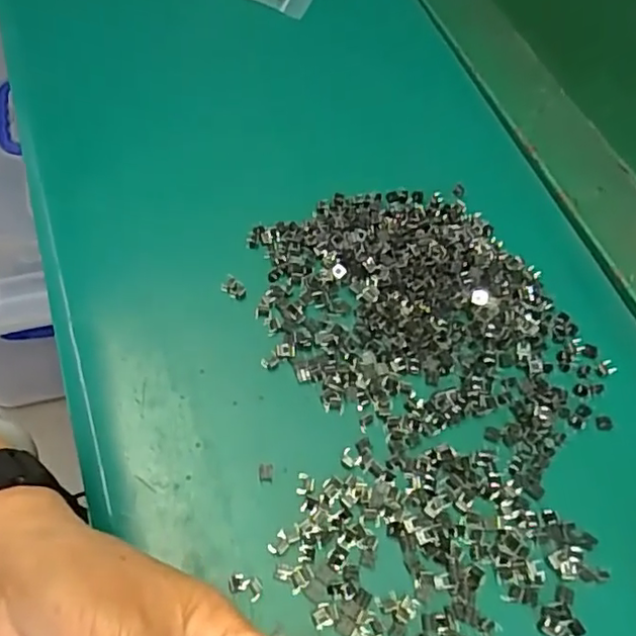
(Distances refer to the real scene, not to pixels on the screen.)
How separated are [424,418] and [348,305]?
0.227 ft

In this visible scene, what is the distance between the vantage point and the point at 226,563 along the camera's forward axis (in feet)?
0.88

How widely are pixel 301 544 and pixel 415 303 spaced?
0.444 feet

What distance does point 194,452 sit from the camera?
28.7 centimetres

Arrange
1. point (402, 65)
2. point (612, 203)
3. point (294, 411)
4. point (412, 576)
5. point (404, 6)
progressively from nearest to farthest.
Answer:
point (412, 576), point (294, 411), point (612, 203), point (404, 6), point (402, 65)

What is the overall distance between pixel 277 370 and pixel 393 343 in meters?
0.06

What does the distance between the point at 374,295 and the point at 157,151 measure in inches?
25.67

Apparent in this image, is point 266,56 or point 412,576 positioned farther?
point 266,56

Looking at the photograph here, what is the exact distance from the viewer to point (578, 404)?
32.8 centimetres

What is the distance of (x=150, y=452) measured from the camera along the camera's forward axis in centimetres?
28.2

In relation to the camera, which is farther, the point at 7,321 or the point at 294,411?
the point at 7,321

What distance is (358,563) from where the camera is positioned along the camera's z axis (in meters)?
0.27

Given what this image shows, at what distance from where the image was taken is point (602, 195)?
40.2 centimetres

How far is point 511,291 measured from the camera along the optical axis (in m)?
0.34

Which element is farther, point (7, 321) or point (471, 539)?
point (7, 321)

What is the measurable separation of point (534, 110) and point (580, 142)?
0.05 m

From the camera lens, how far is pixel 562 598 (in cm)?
28.1

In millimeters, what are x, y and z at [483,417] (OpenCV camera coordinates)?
(80, 48, 316)

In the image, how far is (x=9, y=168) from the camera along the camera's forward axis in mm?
791

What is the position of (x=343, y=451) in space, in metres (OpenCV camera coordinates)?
(0.010, 0.062, 0.294)

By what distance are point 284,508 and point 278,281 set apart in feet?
0.38

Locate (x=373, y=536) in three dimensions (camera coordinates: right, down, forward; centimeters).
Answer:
(2.3, 9.5, 27.9)

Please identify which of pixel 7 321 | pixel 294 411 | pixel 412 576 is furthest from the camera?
pixel 7 321
